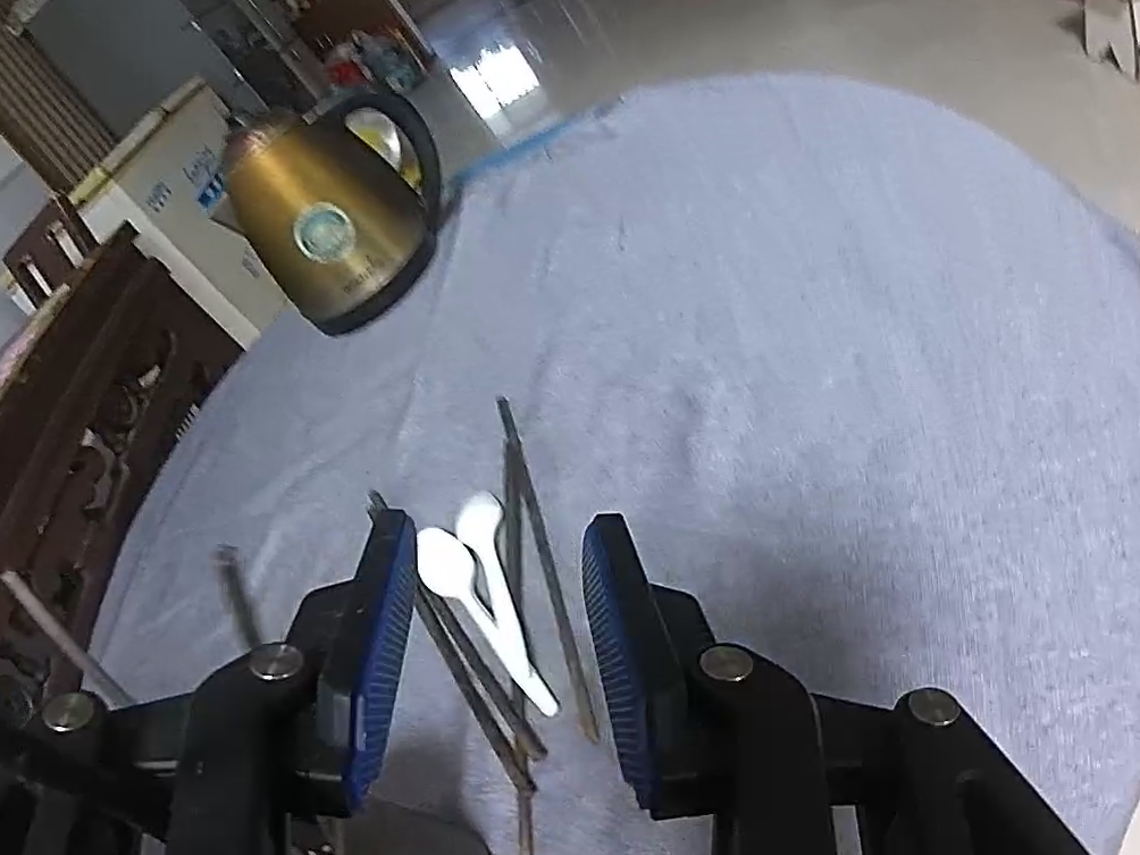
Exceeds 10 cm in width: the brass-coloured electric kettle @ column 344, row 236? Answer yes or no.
Yes.
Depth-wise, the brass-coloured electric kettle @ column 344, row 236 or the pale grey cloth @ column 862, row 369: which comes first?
The pale grey cloth, by the look of it.
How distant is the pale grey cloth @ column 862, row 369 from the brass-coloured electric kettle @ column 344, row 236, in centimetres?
46 cm or so.
